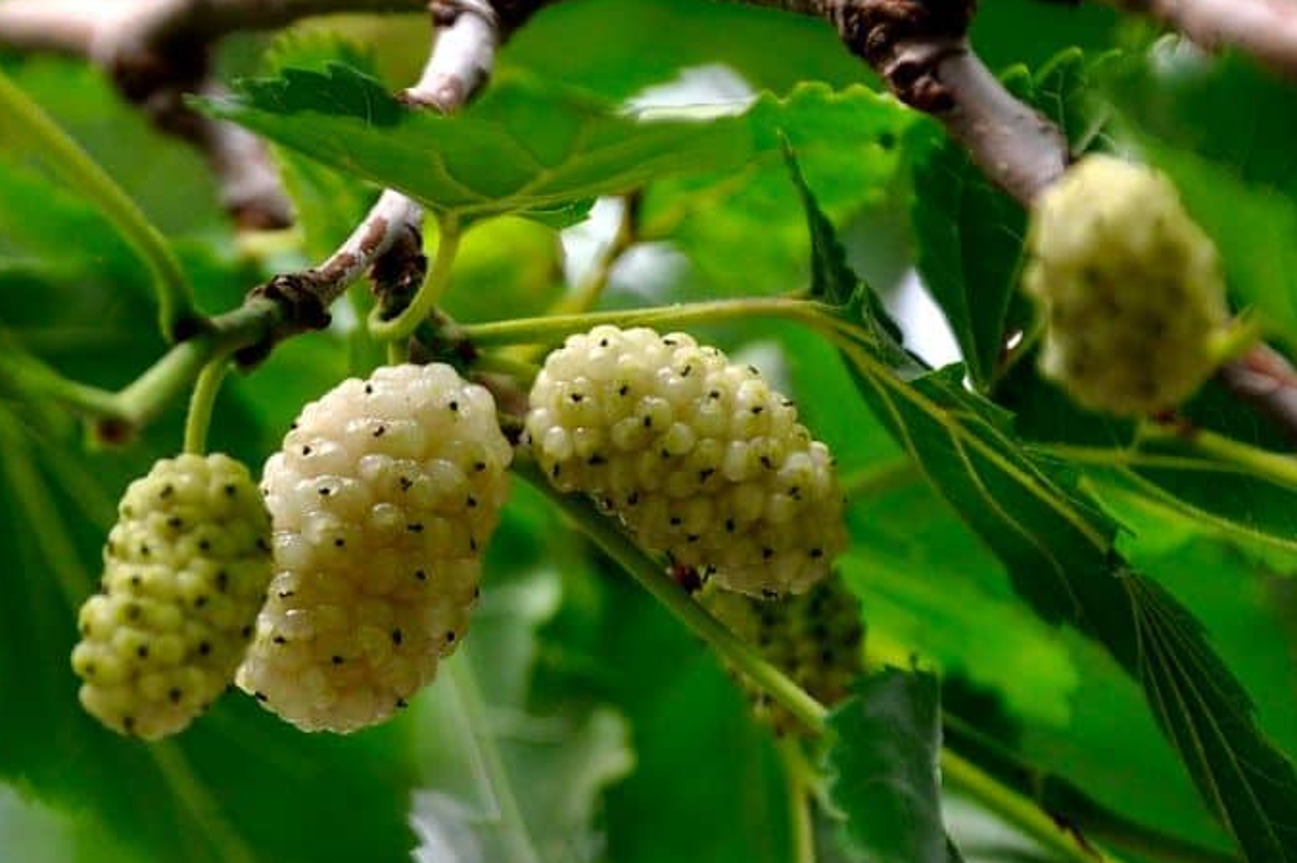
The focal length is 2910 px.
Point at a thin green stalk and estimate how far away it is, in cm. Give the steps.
Pixel: (653, 317)
Edge pixels: (465, 332), (825, 309)
Size in the image = sqrt((825 - 465)**2 + (332 - 309)**2) = 361 px
Actual size ~ 2.5 cm
Depth = focal length * actual size / size in the image = 2910 * 2.5 / 361 = 20.2 cm
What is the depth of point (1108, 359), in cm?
14.8
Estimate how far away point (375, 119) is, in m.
0.177
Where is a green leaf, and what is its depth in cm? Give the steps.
Pixel: (480, 142)
Edge pixels: (204, 108), (741, 158)
Size in the image = sqrt((741 - 204)**2 + (158 - 108)**2) = 539 px
Actual size ~ 3.4 cm
Depth = focal length * actual size / size in the image = 2910 * 3.4 / 539 = 18.4 cm
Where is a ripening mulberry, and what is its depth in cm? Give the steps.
Pixel: (375, 545)
Edge pixels: (309, 729), (436, 365)
Size in the image = sqrt((436 - 309)**2 + (729 - 365)**2) = 386 px
Actual size ~ 2.4 cm
Depth = focal length * actual size / size in the image = 2910 * 2.4 / 386 = 18.1 cm
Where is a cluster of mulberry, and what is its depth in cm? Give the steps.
Pixel: (430, 516)
Edge pixels: (85, 608), (827, 459)
Size in the image = sqrt((827 - 85)**2 + (608 - 459)**2) = 757 px
Actual size ~ 4.8 cm
Depth = focal length * actual size / size in the image = 2910 * 4.8 / 757 = 18.5 cm
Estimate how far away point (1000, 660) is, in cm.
24.3
